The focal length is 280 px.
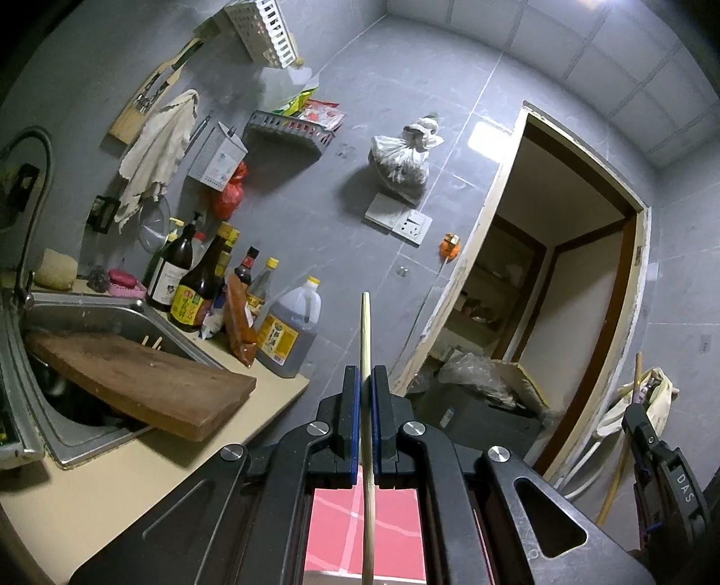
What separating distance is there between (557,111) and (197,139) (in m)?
1.30

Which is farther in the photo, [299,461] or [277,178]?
[277,178]

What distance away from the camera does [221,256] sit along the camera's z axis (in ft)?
2.08

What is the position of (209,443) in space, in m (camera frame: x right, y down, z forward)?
(-0.200, 0.183, 0.288)

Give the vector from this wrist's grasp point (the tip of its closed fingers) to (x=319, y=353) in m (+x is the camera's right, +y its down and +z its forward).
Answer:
(-0.114, 0.098, 0.605)

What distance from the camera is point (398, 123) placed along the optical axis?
0.74 m

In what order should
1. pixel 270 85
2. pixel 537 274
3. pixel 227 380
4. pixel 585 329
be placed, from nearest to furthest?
1. pixel 227 380
2. pixel 270 85
3. pixel 585 329
4. pixel 537 274

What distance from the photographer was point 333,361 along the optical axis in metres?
0.73

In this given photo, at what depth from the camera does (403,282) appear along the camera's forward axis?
730 millimetres

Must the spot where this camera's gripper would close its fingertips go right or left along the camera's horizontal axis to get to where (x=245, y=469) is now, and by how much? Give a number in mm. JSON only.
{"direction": "left", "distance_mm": 32}

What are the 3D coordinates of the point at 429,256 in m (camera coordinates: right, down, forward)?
(0.184, -0.128, 0.728)

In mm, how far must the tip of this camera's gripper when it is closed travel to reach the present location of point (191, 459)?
274

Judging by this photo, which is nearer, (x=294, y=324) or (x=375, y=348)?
(x=294, y=324)

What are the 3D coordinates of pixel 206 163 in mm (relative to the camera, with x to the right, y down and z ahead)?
(-399, -361, 563)

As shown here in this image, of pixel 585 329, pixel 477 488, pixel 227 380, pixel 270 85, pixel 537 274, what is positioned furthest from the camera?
pixel 537 274

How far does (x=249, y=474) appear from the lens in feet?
0.20

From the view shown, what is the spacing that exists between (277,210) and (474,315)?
1.69 meters

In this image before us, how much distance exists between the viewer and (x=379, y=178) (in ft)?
2.34

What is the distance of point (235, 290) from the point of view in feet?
1.86

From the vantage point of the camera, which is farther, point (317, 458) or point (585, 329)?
point (585, 329)

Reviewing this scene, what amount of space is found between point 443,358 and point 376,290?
4.577ft

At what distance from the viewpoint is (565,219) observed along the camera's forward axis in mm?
1521

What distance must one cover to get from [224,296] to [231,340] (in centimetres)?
10.7

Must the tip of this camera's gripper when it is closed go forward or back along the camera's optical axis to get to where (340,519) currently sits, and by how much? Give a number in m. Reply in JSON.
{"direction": "forward", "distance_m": 0.129}

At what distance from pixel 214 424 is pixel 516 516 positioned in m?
0.30

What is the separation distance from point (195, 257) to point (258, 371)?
338 millimetres

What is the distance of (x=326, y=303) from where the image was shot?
73.9cm
